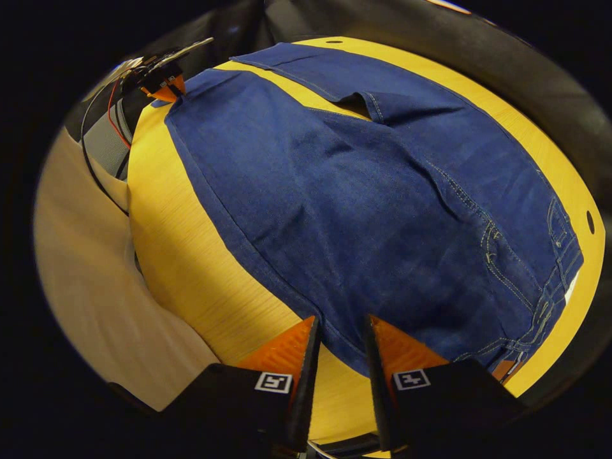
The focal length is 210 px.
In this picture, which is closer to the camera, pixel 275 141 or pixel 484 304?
pixel 484 304

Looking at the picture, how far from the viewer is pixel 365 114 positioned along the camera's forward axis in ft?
0.572

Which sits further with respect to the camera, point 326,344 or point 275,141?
point 275,141

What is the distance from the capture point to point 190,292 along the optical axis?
0.163 meters

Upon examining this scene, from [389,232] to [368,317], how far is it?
0.068 meters

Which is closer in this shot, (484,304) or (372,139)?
(484,304)

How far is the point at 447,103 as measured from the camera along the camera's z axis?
0.505ft

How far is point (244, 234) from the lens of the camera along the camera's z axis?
0.527ft

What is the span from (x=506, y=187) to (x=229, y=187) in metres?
0.258

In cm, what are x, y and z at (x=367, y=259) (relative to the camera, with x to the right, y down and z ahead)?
(4.1, 2.3, 13.1)

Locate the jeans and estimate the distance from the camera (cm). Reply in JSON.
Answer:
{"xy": [377, 211], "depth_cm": 13.7}

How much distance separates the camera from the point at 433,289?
0.114 meters

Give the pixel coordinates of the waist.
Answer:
(559, 255)

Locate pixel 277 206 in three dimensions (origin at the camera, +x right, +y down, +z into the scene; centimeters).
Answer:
(-2.3, -2.1, 15.8)

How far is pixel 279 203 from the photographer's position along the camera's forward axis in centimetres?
15.8

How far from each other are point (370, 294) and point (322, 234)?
0.057 metres

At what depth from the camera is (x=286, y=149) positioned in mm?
169

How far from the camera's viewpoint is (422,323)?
11.1 centimetres

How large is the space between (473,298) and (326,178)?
0.500 feet
